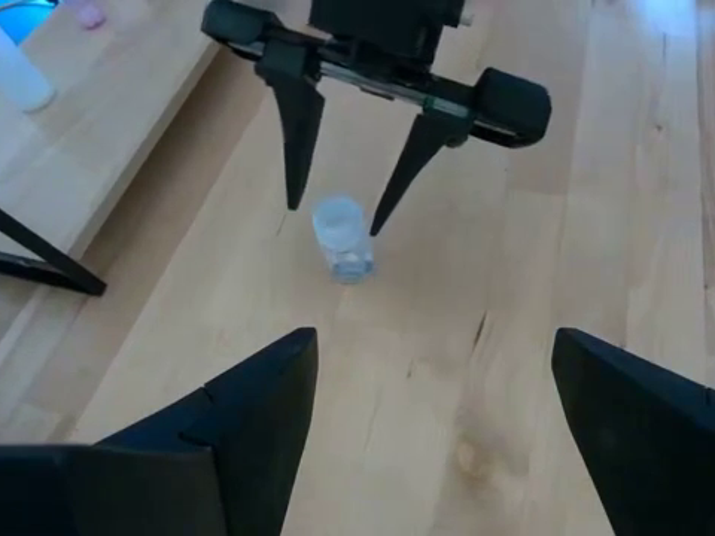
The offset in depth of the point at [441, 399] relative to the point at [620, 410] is 22 cm.
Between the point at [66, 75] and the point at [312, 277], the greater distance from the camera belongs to the point at [66, 75].
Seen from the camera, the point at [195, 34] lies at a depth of 45 cm.
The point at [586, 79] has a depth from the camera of 42 cm.
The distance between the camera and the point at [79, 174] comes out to 38 cm.
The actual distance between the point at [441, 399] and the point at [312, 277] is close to 13 cm.
